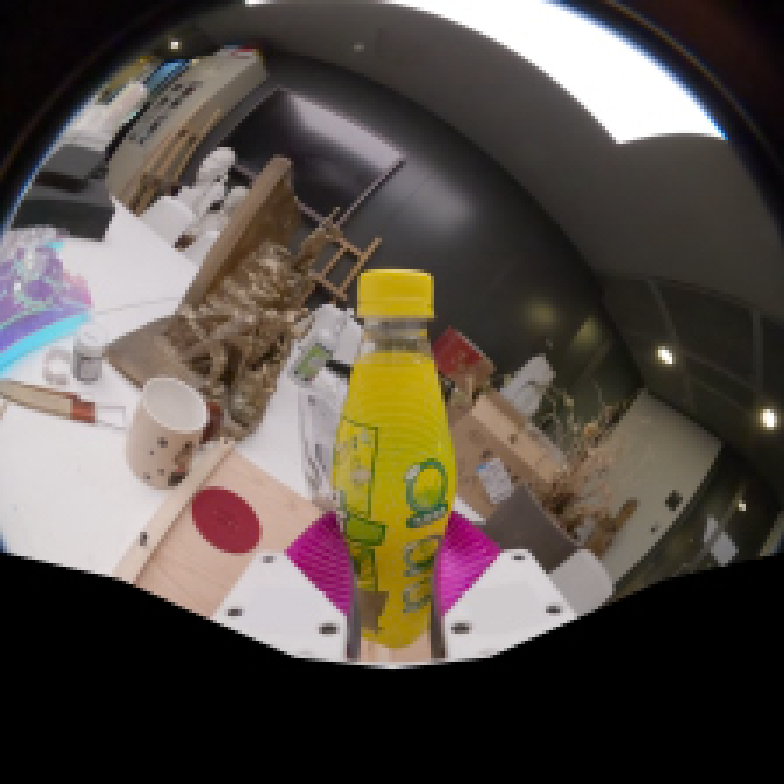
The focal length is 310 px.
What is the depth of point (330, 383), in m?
0.91
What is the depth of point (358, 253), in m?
2.17
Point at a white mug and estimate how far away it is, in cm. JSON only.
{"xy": [166, 428], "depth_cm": 23.0}
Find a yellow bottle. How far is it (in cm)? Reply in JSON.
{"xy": [397, 456], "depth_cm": 10.6}
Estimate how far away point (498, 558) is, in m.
0.10
